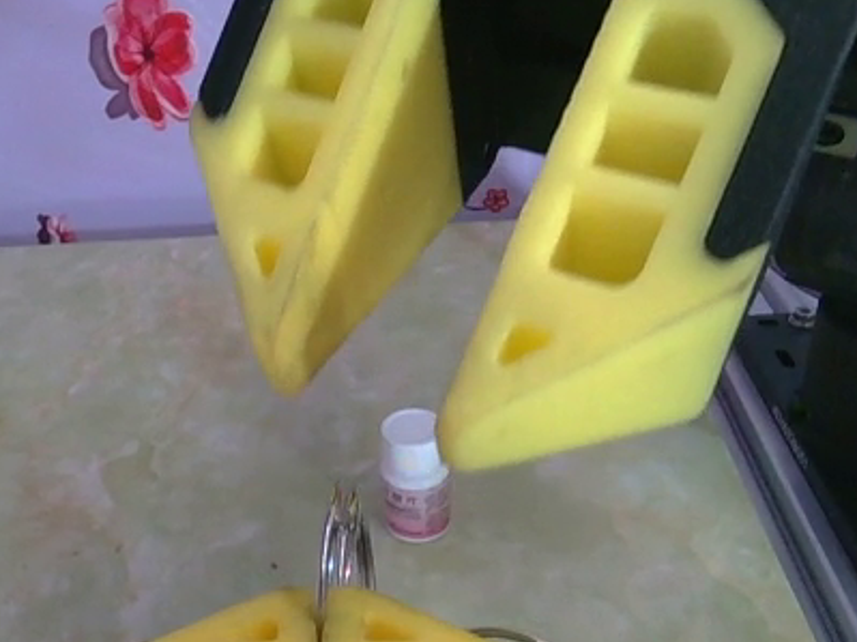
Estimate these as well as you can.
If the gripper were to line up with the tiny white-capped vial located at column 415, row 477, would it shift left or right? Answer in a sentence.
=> To line up with the tiny white-capped vial located at column 415, row 477, the gripper must shift right.
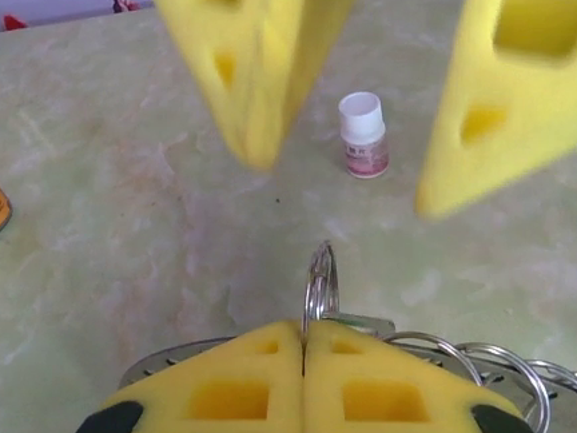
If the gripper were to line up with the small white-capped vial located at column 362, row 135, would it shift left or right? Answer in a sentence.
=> To line up with the small white-capped vial located at column 362, row 135, the gripper must shift right.
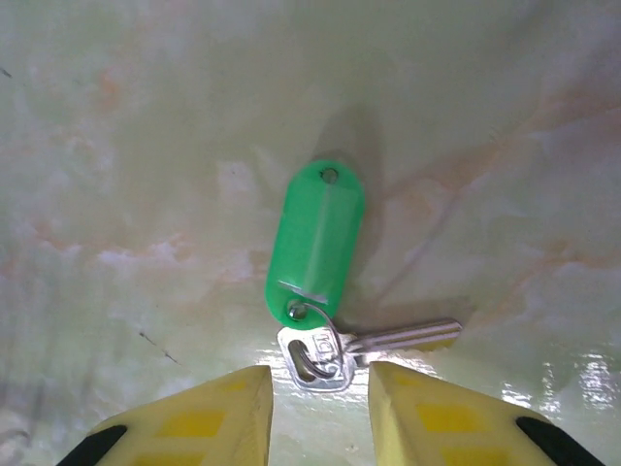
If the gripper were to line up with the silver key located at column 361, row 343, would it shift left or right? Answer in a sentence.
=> To line up with the silver key located at column 361, row 343, the gripper must shift right.
